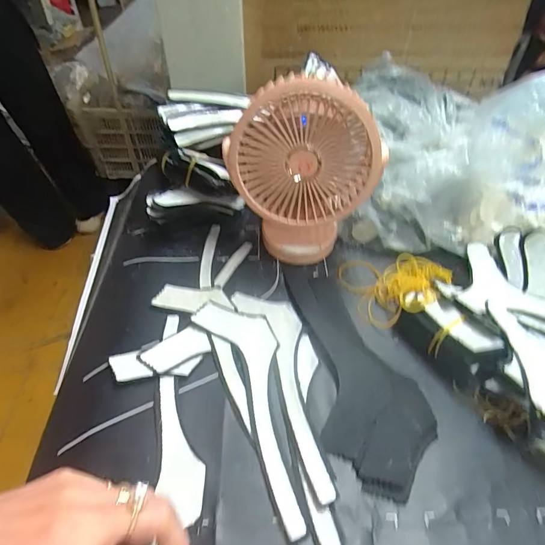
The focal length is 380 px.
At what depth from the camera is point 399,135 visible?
1.356 feet

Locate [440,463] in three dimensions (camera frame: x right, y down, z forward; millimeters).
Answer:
(113, 129, 254)

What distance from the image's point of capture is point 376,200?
1.271ft

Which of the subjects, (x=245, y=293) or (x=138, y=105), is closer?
(x=245, y=293)

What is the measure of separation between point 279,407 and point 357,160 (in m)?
0.210

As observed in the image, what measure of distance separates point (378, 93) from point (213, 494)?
443 millimetres

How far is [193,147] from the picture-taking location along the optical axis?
1.315ft

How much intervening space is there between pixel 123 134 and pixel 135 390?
4.085 feet

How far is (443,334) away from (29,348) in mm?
1242

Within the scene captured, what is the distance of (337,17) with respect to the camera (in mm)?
518

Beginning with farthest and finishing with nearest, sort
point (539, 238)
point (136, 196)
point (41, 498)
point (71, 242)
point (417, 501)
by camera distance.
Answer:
point (71, 242) > point (136, 196) > point (539, 238) > point (417, 501) > point (41, 498)

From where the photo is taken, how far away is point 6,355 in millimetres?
1155

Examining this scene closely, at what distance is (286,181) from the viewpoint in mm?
332

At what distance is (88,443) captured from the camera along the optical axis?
27.3 cm

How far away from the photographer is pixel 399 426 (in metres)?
0.266

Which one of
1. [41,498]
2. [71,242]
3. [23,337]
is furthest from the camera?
[71,242]

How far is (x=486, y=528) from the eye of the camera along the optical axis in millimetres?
233

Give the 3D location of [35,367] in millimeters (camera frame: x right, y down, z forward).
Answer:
(-708, 285, 1126)

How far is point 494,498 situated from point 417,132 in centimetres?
34.1

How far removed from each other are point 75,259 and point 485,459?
1.441 metres

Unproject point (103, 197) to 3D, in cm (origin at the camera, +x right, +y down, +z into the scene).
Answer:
(-68.1, -30.1, 151.8)

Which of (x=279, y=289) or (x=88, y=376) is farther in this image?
(x=279, y=289)

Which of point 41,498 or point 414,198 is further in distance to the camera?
point 414,198
